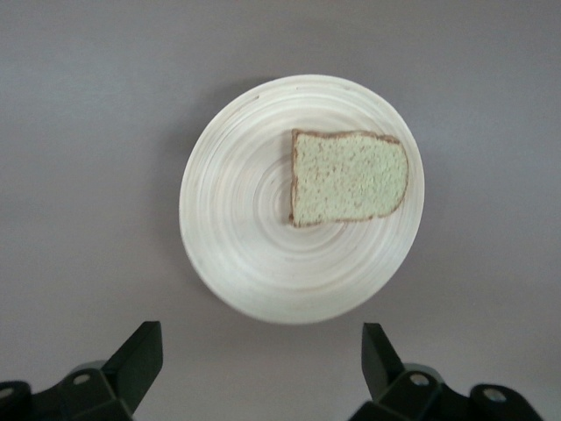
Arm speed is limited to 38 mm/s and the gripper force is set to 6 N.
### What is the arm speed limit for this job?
The arm speed limit is 38 mm/s.

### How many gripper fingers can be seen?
Two.

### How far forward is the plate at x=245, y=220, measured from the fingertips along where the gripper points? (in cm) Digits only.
25.4

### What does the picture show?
A slice of bread sits on a round, pale plate with a ringed pattern on a plain grey surface, with two black gripper fingers at the bottom edge.

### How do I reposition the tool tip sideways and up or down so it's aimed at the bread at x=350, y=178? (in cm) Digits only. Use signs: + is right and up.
(9.0, 8.3)

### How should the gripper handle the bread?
Grip it gently by its crust edges so the soft slice isn't squashed or torn.

